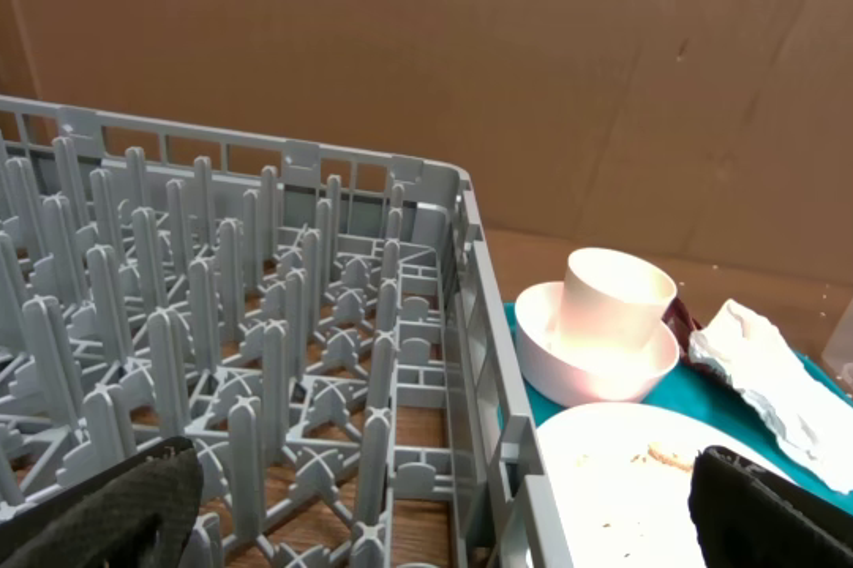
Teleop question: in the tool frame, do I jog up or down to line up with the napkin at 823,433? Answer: Go down.
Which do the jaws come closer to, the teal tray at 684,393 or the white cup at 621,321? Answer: Nearer: the white cup
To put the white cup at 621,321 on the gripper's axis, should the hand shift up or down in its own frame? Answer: Move down.
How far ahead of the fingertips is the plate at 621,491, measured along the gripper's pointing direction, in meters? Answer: Close to 0.143 m.
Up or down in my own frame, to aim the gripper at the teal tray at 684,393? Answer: It's down.
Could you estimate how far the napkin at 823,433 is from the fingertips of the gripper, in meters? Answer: The gap is 0.373 m.
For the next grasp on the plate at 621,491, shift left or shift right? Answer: Looks like right.
